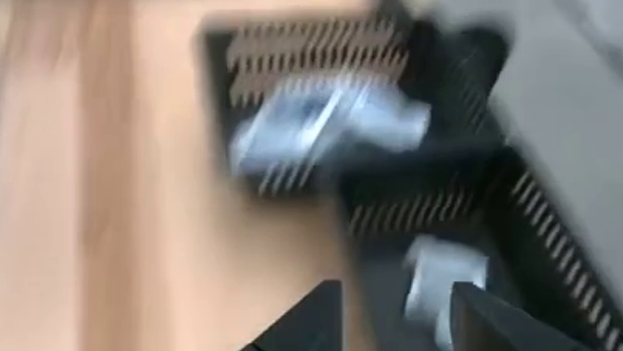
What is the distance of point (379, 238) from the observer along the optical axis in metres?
0.279

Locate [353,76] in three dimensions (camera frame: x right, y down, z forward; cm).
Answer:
(2.9, -6.6, 34.2)

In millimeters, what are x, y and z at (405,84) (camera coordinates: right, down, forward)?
(66, -63, 349)

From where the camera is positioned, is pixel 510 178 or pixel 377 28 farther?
pixel 377 28

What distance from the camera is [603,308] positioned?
21.5cm

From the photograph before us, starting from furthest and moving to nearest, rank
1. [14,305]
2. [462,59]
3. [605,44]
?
[605,44]
[462,59]
[14,305]

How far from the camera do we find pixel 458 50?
0.311 metres

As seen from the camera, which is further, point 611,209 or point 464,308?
point 611,209

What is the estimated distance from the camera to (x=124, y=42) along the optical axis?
368 mm

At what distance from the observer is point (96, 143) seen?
31.0cm

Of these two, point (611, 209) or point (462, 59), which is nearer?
point (462, 59)

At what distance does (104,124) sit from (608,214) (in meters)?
1.473

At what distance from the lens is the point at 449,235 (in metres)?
0.282

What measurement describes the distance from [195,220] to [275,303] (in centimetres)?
6.7

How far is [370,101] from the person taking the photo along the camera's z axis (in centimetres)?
31.3

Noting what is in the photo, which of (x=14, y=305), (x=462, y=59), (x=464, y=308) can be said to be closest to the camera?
(x=464, y=308)

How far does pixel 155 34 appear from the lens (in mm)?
377

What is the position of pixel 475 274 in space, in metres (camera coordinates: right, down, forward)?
(0.090, 0.054, 0.264)

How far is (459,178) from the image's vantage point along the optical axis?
10.70 inches

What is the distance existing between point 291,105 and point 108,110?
0.117m

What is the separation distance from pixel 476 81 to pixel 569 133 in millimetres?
1504

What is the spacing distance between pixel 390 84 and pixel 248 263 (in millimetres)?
160

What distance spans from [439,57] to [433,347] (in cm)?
18.4
